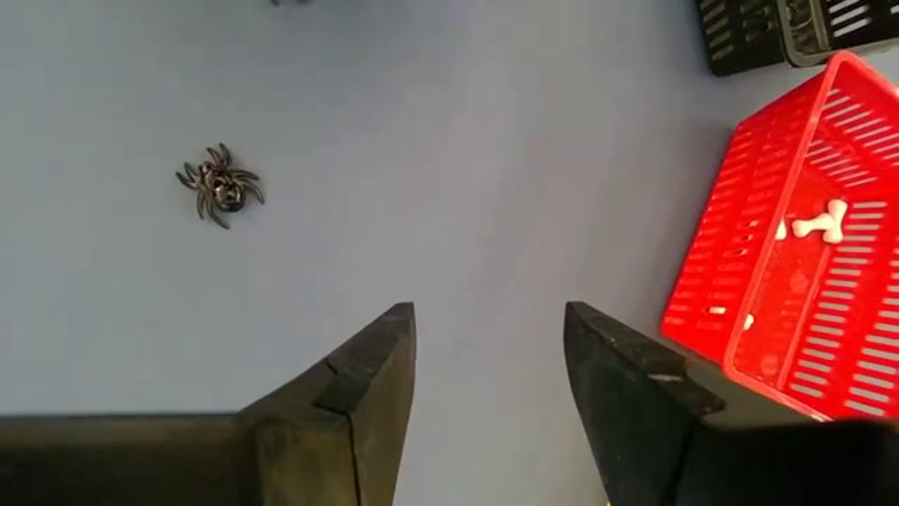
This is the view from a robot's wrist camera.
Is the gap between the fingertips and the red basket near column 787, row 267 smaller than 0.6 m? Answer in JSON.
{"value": true}
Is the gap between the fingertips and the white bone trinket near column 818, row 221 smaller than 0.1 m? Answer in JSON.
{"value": false}
